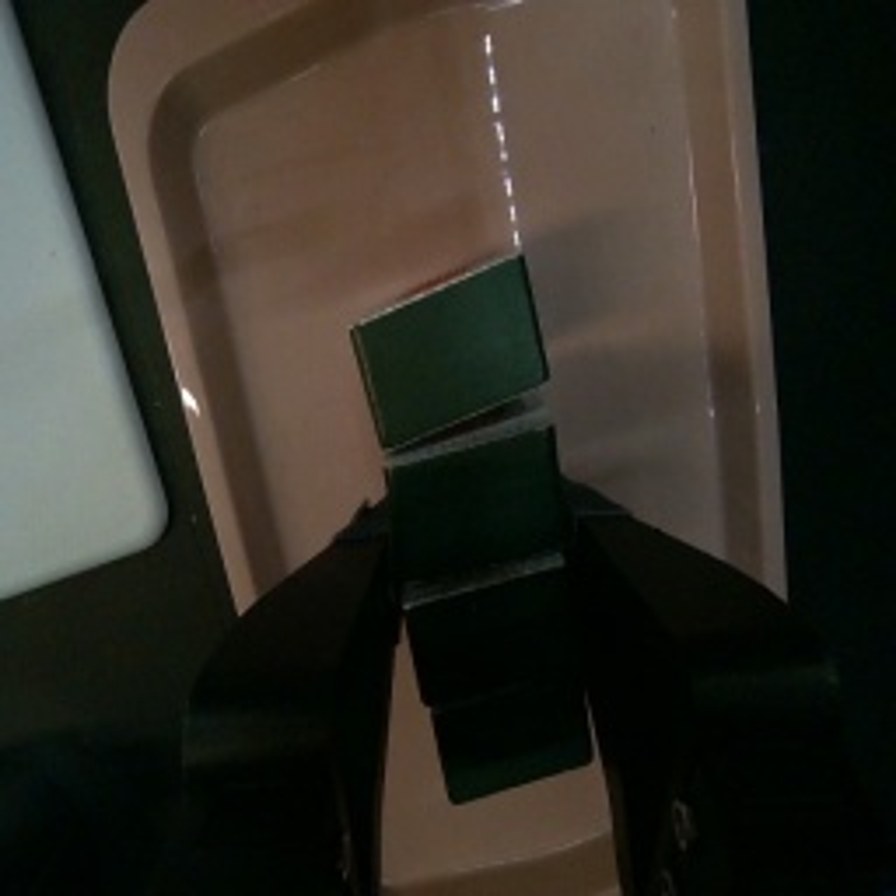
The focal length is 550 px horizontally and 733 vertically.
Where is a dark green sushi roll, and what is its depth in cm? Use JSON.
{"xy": [456, 358], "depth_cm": 10.4}
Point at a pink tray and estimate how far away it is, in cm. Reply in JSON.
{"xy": [656, 281], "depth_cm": 14.6}
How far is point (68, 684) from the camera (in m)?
0.158
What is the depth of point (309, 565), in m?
0.102
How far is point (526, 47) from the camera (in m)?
0.133
